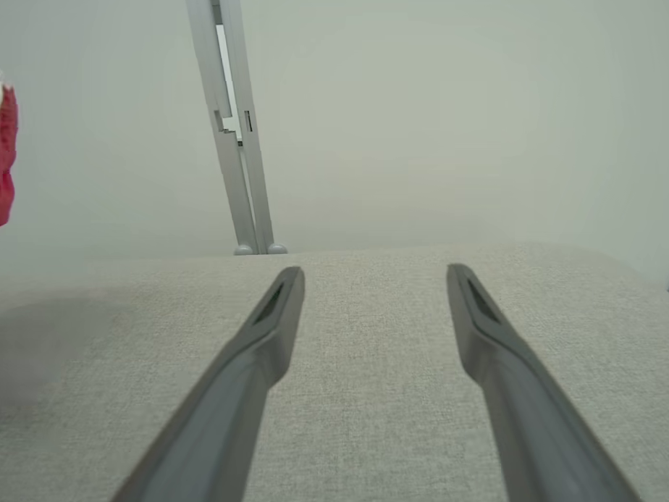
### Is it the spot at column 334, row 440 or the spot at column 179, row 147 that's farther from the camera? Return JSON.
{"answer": "spot at column 179, row 147"}

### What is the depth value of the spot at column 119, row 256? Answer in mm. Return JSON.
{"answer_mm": 786}

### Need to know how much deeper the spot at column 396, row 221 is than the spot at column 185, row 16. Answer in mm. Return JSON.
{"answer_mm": 156}

